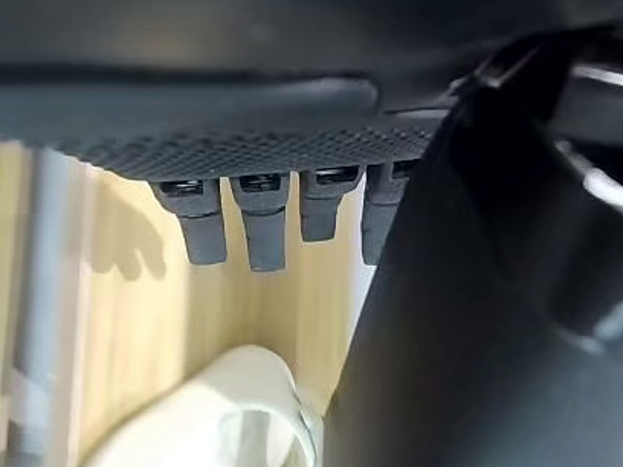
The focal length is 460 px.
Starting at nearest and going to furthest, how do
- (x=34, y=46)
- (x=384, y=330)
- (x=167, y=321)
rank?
1. (x=34, y=46)
2. (x=384, y=330)
3. (x=167, y=321)

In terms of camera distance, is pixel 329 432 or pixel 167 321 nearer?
pixel 329 432

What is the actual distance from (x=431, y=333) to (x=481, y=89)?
35 mm

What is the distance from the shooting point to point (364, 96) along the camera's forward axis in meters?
0.066

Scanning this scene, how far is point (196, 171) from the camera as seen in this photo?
0.096 m

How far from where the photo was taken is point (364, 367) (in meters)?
0.081

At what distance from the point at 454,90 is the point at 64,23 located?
0.051m

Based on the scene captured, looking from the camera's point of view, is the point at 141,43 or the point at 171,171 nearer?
the point at 141,43

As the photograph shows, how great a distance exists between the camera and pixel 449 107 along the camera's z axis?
0.071m

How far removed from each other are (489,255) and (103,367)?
0.218 meters

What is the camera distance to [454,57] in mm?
60

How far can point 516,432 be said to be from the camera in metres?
0.064

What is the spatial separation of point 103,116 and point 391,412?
0.207 feet

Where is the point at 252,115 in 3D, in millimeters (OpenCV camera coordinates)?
(-9, -17, 68)

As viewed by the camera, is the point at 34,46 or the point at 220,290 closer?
the point at 34,46

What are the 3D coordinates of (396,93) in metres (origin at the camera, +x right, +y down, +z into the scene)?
(0.012, -0.020, 0.066)

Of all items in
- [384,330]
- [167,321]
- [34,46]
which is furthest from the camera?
[167,321]

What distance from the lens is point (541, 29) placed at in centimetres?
5.6

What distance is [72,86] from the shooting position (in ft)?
0.196

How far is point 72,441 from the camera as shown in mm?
218

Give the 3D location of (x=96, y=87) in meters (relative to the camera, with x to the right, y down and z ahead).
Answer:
(-0.029, -0.019, 0.060)

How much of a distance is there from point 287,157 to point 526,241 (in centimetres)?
4.8
